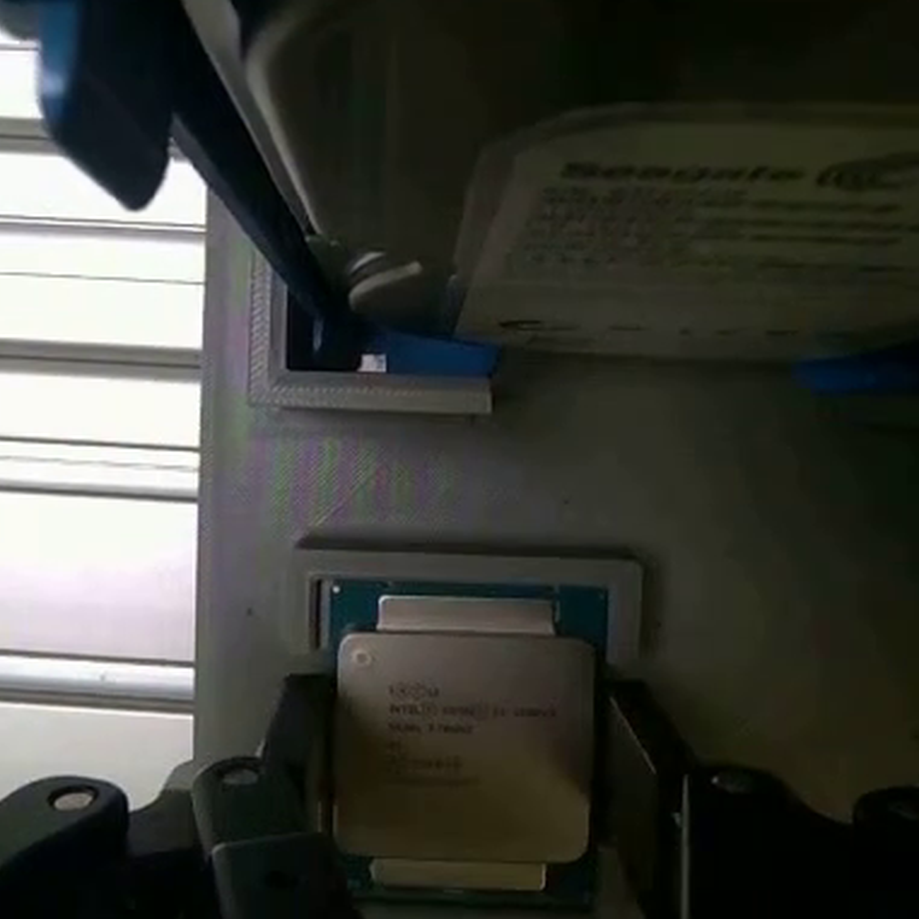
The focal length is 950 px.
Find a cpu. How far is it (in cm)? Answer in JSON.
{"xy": [464, 736], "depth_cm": 15.0}
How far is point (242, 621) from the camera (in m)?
0.166
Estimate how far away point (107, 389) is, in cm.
17.2
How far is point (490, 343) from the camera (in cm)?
15.0
